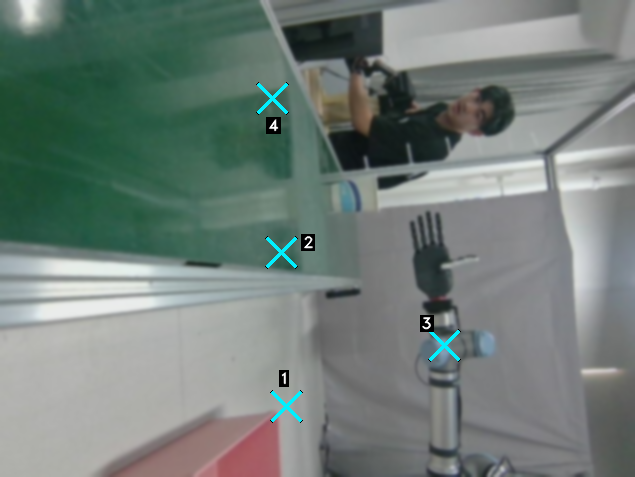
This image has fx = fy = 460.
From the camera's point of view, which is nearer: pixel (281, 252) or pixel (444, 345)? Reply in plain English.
Pixel (281, 252) is nearer the lens.
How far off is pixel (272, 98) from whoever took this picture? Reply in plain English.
It's roughly 43.2 cm from the lens.
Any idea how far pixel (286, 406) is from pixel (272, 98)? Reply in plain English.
My estimate is 95.2 cm.
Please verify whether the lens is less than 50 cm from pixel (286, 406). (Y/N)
N
